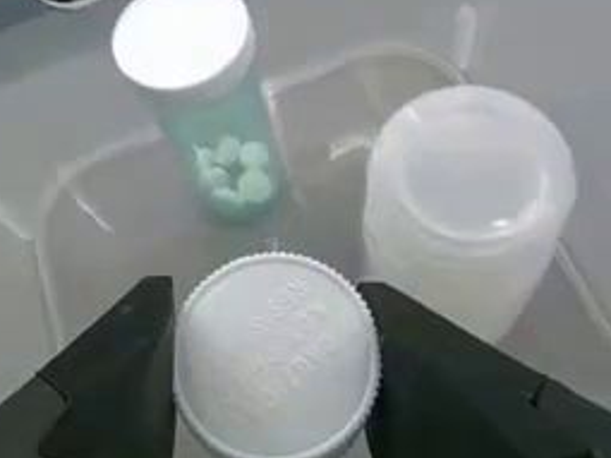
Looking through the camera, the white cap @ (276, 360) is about 9.5 centimetres away.
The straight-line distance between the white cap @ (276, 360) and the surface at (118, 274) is 11.1 centimetres.
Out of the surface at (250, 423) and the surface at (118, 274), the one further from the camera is the surface at (118, 274).
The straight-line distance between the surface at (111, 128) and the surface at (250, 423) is 13.8 centimetres.
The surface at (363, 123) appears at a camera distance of 20.6 centimetres.
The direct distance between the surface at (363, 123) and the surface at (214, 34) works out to 7.1 centimetres.
